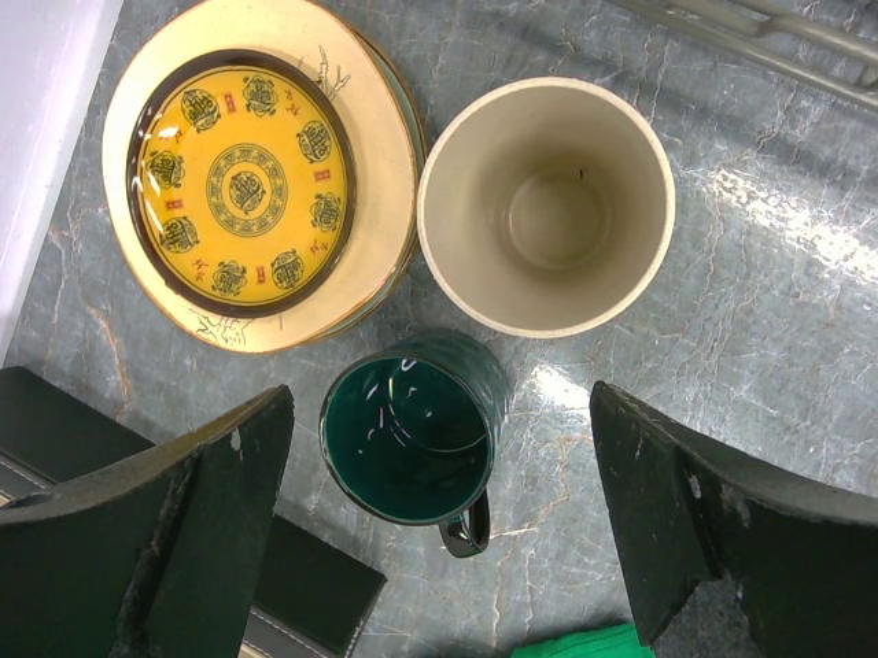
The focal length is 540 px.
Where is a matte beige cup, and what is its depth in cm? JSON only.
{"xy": [546, 191], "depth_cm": 30.3}
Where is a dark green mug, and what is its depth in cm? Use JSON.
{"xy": [413, 414], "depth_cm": 34.2}
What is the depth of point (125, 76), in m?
0.312
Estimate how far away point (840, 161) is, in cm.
26.7
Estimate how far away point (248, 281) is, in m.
0.329
